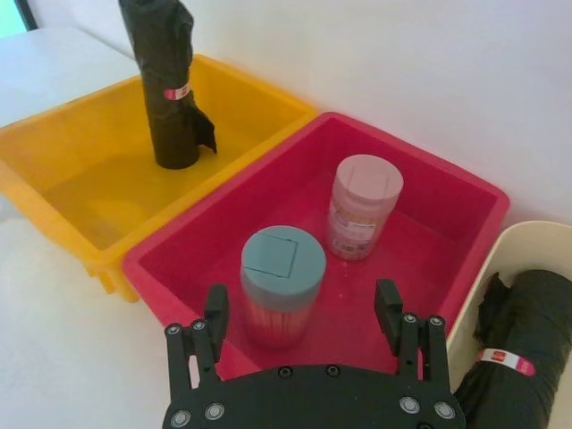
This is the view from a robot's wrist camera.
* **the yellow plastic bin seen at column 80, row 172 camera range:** 35cm
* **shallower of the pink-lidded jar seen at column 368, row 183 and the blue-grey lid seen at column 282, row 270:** The blue-grey lid
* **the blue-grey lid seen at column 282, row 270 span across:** 5cm
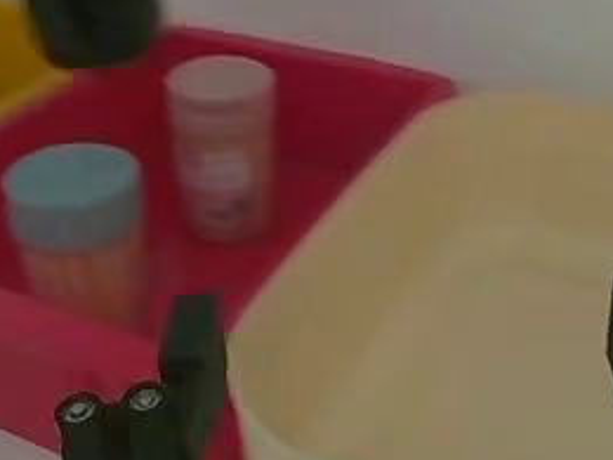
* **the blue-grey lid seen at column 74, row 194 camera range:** 34cm
